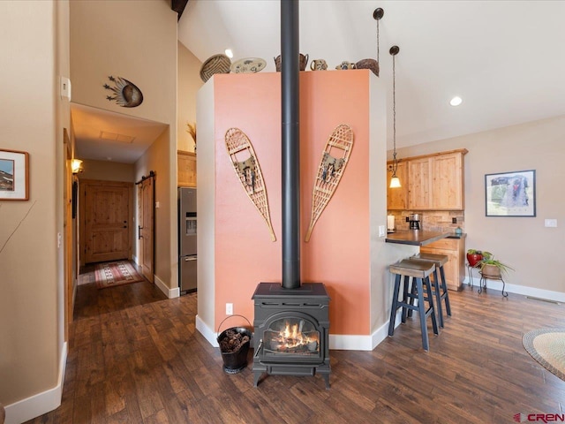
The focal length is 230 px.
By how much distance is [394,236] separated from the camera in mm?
2652

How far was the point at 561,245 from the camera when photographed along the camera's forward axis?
3.30 m

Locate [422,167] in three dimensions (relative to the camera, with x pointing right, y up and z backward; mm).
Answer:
(2679, 854, -4395)

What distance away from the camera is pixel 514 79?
3.10 metres

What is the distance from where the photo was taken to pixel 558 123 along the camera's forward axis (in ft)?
10.9

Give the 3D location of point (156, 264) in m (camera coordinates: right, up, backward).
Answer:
(-2.34, -0.98, -4.27)

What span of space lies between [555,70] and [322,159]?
3337 millimetres

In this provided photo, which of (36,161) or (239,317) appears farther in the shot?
(239,317)

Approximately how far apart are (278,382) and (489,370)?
1789mm

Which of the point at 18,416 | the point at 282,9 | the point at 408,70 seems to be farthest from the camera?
the point at 408,70

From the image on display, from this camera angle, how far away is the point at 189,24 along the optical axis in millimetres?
4195

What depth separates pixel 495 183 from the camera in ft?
12.6

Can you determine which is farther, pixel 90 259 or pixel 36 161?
pixel 90 259

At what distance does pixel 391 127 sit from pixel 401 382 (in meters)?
4.21

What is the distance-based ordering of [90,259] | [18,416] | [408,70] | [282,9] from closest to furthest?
[18,416]
[282,9]
[408,70]
[90,259]

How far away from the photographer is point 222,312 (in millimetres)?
2316

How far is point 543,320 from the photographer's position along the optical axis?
9.14ft

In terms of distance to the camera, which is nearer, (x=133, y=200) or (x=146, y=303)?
(x=146, y=303)

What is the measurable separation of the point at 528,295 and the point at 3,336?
600cm

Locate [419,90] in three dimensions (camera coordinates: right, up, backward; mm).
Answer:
(2179, 1927, -3643)

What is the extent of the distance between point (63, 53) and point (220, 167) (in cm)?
160

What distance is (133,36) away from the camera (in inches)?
132

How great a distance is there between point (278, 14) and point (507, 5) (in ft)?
9.03
